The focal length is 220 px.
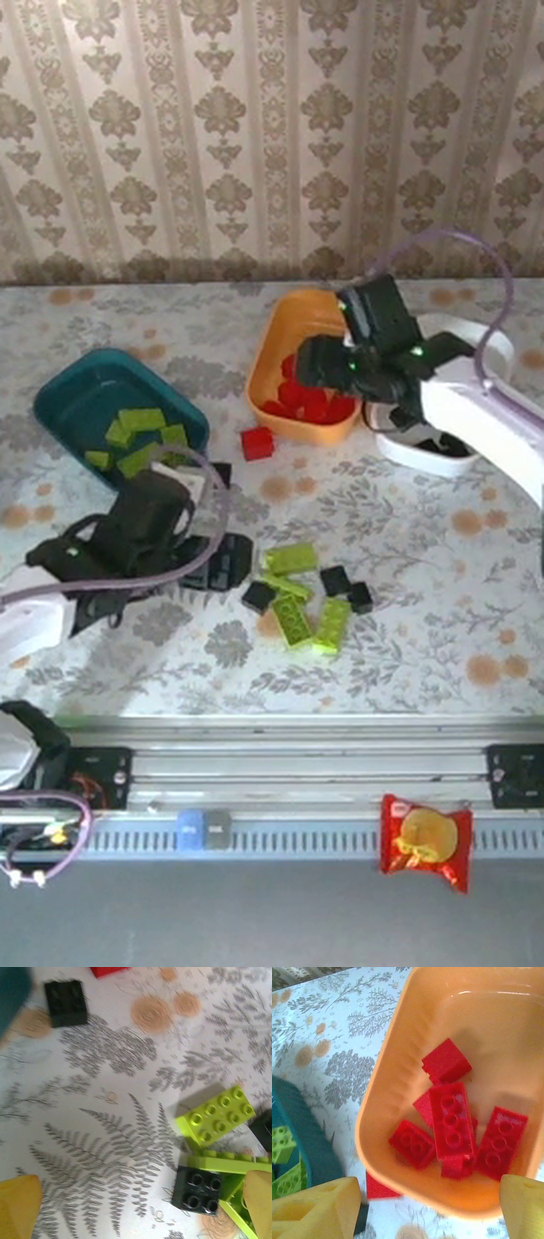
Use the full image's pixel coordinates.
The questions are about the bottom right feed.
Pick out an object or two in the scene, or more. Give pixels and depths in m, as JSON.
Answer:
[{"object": "orange container", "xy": [391, 1086], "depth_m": 0.244}]

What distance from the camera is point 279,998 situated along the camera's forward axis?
0.459 m

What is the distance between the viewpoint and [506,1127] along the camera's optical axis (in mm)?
195

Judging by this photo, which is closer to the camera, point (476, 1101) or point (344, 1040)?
point (476, 1101)

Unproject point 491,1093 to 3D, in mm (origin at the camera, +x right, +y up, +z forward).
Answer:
(89, 10, 229)

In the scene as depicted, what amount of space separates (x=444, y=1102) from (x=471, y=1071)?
0.236ft

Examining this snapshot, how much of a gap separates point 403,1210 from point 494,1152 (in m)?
0.126

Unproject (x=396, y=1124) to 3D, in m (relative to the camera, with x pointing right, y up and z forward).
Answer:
(-0.013, -0.025, 0.258)

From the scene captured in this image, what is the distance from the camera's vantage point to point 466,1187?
0.207 meters

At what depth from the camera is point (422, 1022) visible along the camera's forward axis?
0.858ft

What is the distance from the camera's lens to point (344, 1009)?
36.6cm

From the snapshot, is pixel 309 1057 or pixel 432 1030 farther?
pixel 309 1057

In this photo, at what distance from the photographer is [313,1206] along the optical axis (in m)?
0.071

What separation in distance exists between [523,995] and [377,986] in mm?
218

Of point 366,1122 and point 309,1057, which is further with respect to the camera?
point 309,1057

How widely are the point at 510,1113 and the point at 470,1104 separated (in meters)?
0.050

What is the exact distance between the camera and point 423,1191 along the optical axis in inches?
7.39

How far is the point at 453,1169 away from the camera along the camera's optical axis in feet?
0.658
